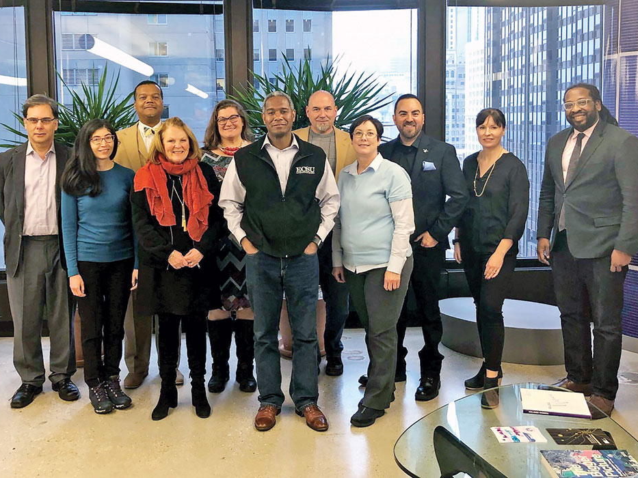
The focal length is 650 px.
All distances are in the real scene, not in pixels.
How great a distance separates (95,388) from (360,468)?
1634 millimetres

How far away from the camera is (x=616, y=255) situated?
3391 mm

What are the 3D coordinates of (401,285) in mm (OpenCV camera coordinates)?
(434, 248, 3426)

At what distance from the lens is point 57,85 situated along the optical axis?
5227 mm

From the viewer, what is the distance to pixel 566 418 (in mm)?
2610

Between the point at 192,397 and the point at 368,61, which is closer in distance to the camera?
the point at 192,397

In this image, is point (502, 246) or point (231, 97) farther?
point (231, 97)

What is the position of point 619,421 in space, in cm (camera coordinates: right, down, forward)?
(161, 98, 346)

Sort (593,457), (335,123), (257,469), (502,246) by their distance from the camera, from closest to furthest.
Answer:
(593,457)
(257,469)
(502,246)
(335,123)

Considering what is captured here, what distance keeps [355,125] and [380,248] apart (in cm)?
67

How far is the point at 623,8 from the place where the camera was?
445 centimetres

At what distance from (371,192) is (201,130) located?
261 cm

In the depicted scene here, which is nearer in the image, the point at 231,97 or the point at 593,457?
the point at 593,457

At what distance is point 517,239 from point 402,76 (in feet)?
7.59

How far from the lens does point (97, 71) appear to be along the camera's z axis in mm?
5272

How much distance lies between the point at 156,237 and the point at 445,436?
69.9 inches

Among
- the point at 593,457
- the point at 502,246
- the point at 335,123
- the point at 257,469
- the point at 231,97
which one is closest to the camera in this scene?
the point at 593,457

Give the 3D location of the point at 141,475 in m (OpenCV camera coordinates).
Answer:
(-0.80, 1.07, 2.93)

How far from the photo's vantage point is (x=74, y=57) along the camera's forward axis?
526 centimetres

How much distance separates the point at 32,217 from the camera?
3.72m

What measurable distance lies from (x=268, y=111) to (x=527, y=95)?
2908 mm

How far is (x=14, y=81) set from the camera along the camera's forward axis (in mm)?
5169

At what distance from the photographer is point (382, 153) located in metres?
3.89
